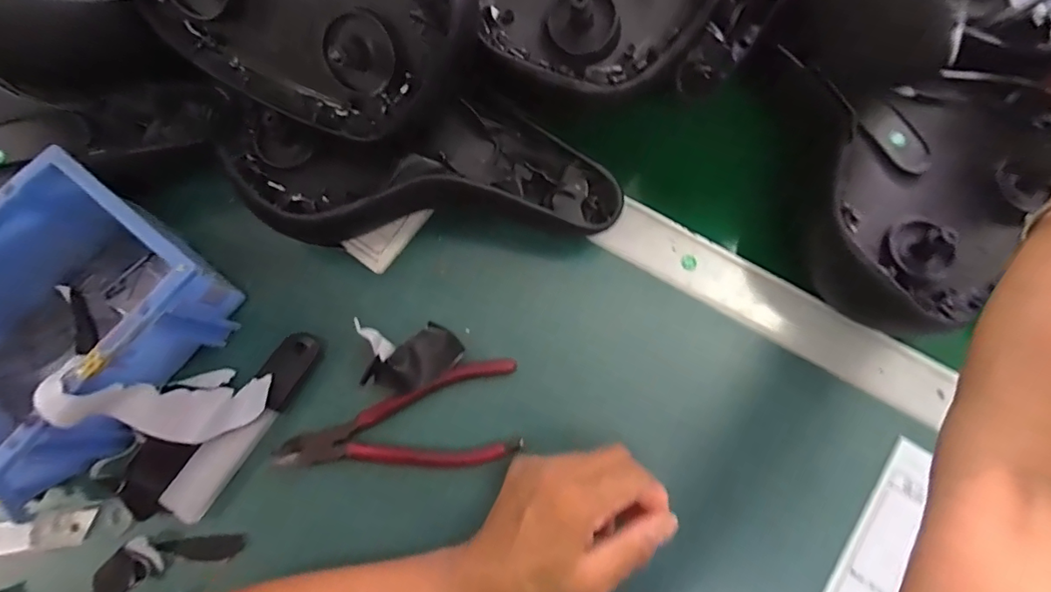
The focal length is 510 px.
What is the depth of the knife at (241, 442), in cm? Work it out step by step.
Edge pixels: (315, 335), (173, 515)
Physical size across the line of sight ≈ 14.4 cm
Size in pixels = √((315 − 173)² + (515 − 335)²) = 229 px
Distance from the camera = focal length × physical size ÷ size in pixels = 510 × 14.4 ÷ 229 = 32.1 cm
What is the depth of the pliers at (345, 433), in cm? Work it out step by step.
Edge pixels: (282, 465), (520, 439)
Physical size across the line of sight ≈ 14.9 cm
Size in pixels = √((520 − 282)² + (465 − 439)²) = 239 px
Distance from the camera = focal length × physical size ÷ size in pixels = 510 × 14.9 ÷ 239 = 31.8 cm
